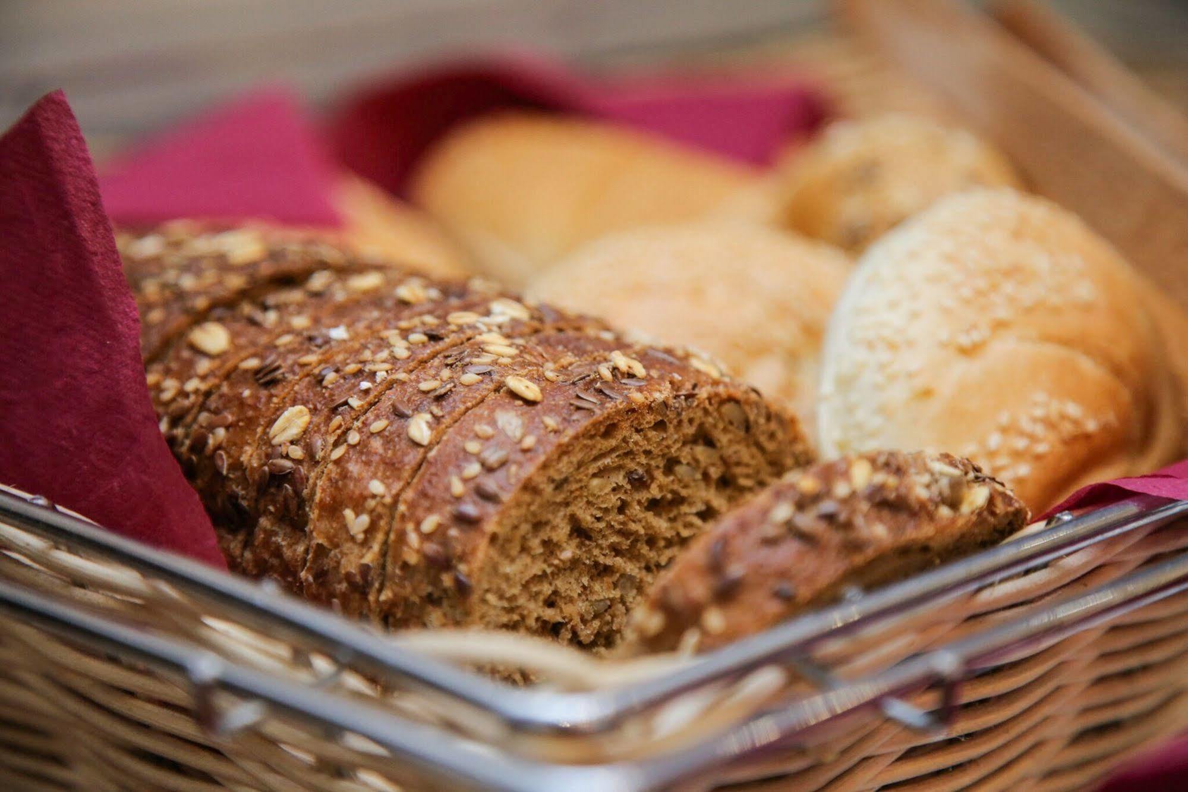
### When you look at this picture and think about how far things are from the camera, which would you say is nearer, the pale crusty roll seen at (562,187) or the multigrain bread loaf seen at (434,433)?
the multigrain bread loaf

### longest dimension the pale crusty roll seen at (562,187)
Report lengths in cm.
12.3 centimeters

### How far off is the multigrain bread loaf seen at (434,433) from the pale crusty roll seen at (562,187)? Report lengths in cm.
24.5 centimeters

